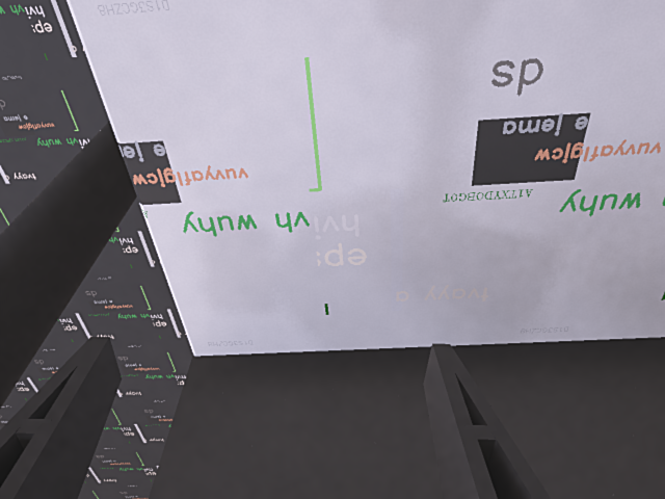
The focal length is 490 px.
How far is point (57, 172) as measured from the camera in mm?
1009

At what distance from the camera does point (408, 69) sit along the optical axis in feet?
0.572

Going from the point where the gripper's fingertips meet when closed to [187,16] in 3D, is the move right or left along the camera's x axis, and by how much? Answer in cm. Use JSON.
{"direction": "left", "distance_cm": 3.3}

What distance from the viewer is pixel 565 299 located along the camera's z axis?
23.9 cm

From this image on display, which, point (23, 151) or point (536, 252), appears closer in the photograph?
point (536, 252)

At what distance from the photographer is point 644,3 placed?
0.528 ft

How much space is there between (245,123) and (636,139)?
5.87 inches

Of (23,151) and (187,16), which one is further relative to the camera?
(23,151)

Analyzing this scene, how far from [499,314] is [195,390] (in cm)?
16.8

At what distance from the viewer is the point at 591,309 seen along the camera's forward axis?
0.242 metres

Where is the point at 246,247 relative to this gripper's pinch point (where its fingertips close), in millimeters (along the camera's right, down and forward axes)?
(-23, -30, 93)

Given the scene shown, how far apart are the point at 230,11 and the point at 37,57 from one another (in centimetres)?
89.8

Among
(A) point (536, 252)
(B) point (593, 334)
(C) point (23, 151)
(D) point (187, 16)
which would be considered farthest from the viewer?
(C) point (23, 151)

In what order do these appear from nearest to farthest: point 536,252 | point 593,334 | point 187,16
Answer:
point 187,16 < point 536,252 < point 593,334

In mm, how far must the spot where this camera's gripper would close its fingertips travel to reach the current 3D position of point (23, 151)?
1065

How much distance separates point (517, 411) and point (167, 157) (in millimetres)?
205

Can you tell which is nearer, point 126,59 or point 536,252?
point 126,59

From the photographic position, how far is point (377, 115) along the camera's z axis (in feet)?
0.606

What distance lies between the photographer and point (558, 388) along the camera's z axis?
25.8cm

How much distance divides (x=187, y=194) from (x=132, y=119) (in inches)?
1.43

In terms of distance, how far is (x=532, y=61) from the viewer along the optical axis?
0.172 m

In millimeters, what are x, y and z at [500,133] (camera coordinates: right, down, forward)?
(64, -44, 188)

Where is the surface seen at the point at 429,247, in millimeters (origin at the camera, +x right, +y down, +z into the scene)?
(43, -1, 221)

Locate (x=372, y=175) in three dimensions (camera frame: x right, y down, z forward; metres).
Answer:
(0.016, -0.030, 0.200)

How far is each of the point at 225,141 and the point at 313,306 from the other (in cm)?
9.2

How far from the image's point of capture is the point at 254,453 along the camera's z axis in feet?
0.792
